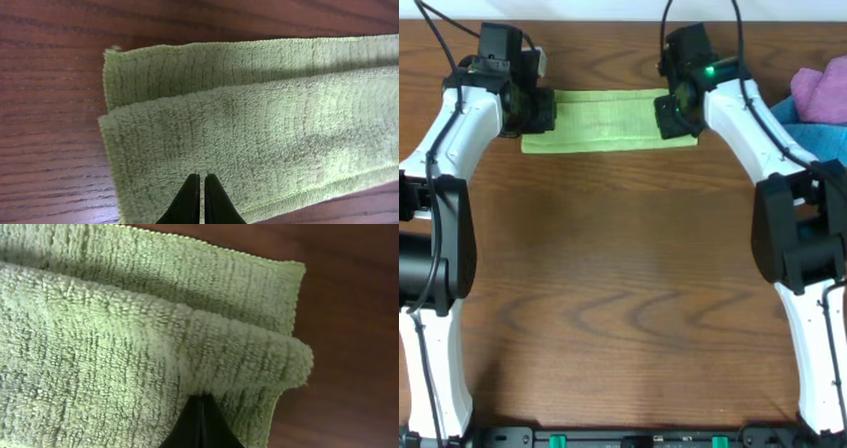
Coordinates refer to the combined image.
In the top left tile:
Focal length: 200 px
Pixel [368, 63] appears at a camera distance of 17 centimetres.
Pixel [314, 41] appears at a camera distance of 15 centimetres.
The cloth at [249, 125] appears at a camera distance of 13 centimetres.
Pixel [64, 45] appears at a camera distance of 12 centimetres.
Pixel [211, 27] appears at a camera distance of 14 centimetres.
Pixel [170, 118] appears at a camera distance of 12 centimetres.
